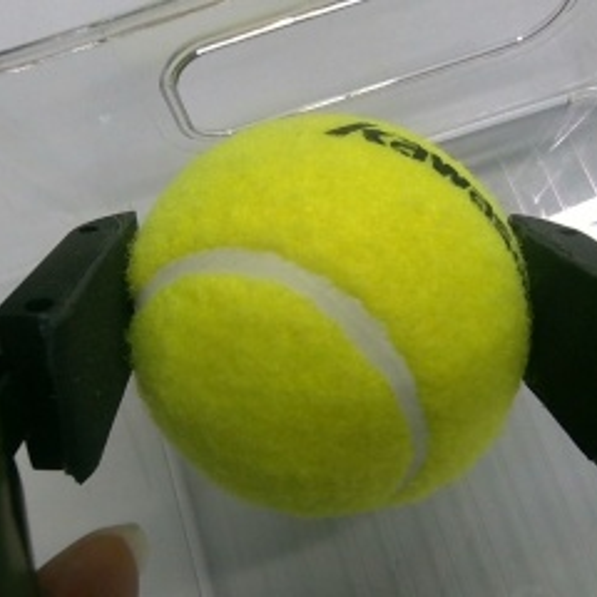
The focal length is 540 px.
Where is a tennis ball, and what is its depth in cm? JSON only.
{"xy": [327, 334], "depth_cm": 7.7}
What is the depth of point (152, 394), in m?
0.093
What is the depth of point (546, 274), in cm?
9.4
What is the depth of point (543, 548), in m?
0.124
